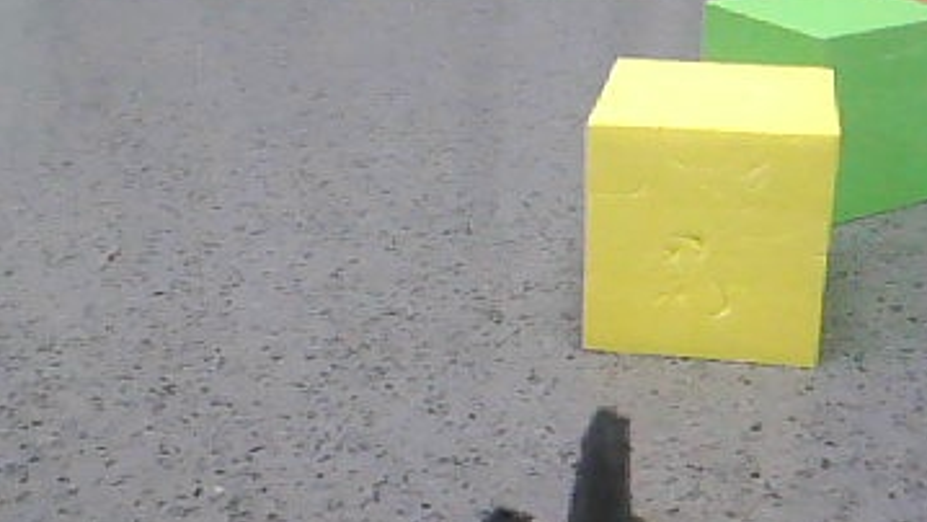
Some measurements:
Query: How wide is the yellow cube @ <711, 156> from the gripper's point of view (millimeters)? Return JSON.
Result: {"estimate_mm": 59}
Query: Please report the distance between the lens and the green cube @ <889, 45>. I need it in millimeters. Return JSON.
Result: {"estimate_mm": 391}
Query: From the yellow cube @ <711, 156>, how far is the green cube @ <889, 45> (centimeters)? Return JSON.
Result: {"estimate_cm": 11.9}
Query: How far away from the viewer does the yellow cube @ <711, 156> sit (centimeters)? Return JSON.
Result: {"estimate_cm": 30.1}
